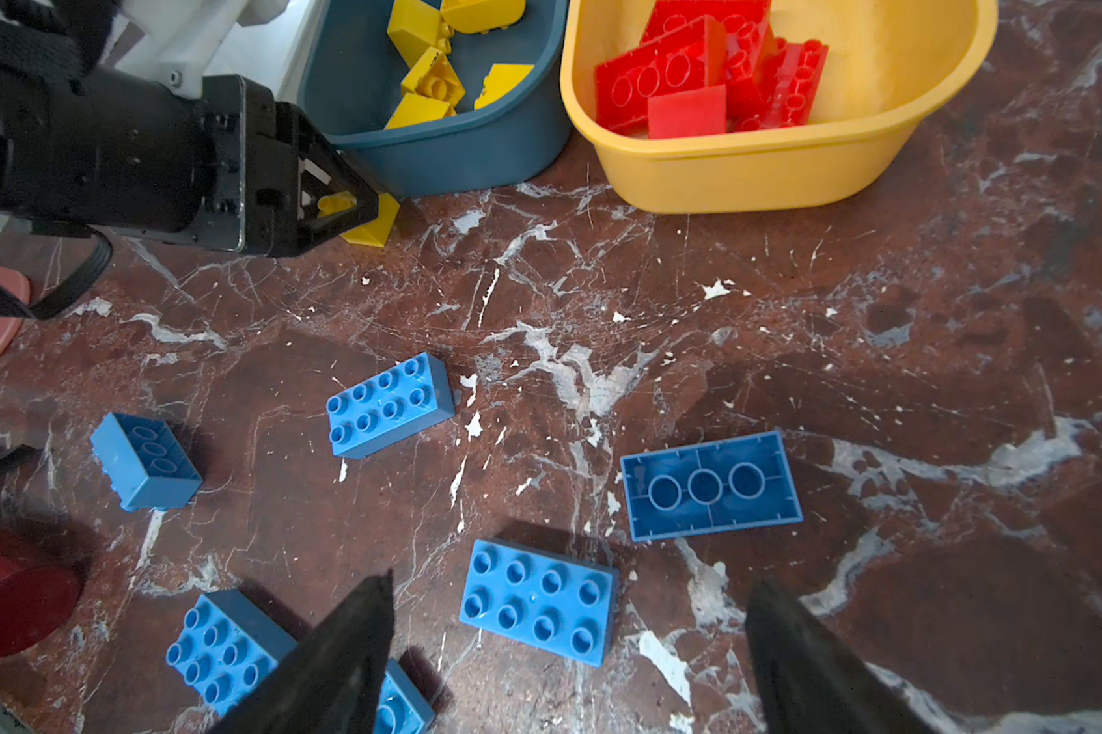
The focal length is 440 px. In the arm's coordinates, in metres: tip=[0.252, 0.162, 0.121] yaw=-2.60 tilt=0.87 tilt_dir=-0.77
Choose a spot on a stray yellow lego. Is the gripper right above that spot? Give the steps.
Stray yellow lego: pixel (376, 230)
Going straight down, the gripper lands at: (632, 561)
Gap right in the image ≈ -0.153 m
Gap up in the image ≈ 0.183 m
Image right, in the arm's axes = (cos(yaw), sin(yaw)) = (cos(-2.60), sin(-2.60)) = (-0.857, -0.516)
Image up, in the arm's axes = (-sin(yaw), cos(yaw)) = (0.516, -0.857)
Move = gap right × image right + gap up × image up = -0.153 × (-0.857, -0.516) + 0.183 × (0.516, -0.857) = (0.226, -0.078) m
New position = tip + move = (0.252, 0.162) + (0.226, -0.078) = (0.478, 0.084) m
Distance to move = √(0.226² + (-0.078)²) = 0.239 m
Lined up (within 0.02 m)? 0.239 ≥ 0.02, so no
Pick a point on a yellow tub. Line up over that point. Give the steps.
Yellow tub: pixel (765, 170)
Going straight down, the gripper lands at: (632, 561)
Gap right in the image ≈ 0.072 m
Gap up in the image ≈ 0.145 m
Image right, in the arm's axes = (cos(yaw), sin(yaw)) = (cos(-2.60), sin(-2.60)) = (-0.857, -0.516)
Image up, in the arm's axes = (-sin(yaw), cos(yaw)) = (0.516, -0.857)
Move = gap right × image right + gap up × image up = 0.072 × (-0.857, -0.516) + 0.145 × (0.516, -0.857) = (0.013, -0.161) m
New position = tip + move = (0.252, 0.162) + (0.013, -0.161) = (0.265, 0.001) m
Distance to move = √(0.013² + (-0.161)²) = 0.162 m
Lined up already (within 0.02 m)? 0.162 ≥ 0.02, so no
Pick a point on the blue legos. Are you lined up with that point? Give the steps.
Blue legos: pixel (145, 459)
Going straight down, the gripper lands at: (632, 561)
Gap right in the image ≈ -0.287 m
Gap up in the image ≈ 0.051 m
Image right, in the arm's axes = (cos(yaw), sin(yaw)) = (cos(-2.60), sin(-2.60)) = (-0.857, -0.516)
Image up, in the arm's axes = (-sin(yaw), cos(yaw)) = (0.516, -0.857)
Move = gap right × image right + gap up × image up = -0.287 × (-0.857, -0.516) + 0.051 × (0.516, -0.857) = (0.272, 0.104) m
New position = tip + move = (0.252, 0.162) + (0.272, 0.104) = (0.524, 0.266) m
Distance to move = √(0.272² + 0.104²) = 0.291 m
Lined up (within 0.02 m)? 0.291 ≥ 0.02, so no
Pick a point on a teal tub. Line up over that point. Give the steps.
Teal tub: pixel (469, 149)
Going straight down, the gripper lands at: (632, 561)
Gap right in the image ≈ -0.067 m
Gap up in the image ≈ 0.189 m
Image right, in the arm's axes = (cos(yaw), sin(yaw)) = (cos(-2.60), sin(-2.60)) = (-0.857, -0.516)
Image up, in the arm's axes = (-sin(yaw), cos(yaw)) = (0.516, -0.857)
Move = gap right × image right + gap up × image up = -0.067 × (-0.857, -0.516) + 0.189 × (0.516, -0.857) = (0.155, -0.127) m
New position = tip + move = (0.252, 0.162) + (0.155, -0.127) = (0.407, 0.035) m
Distance to move = √(0.155² + (-0.127)²) = 0.200 m
Lined up already (within 0.02 m)? 0.200 ≥ 0.02, so no
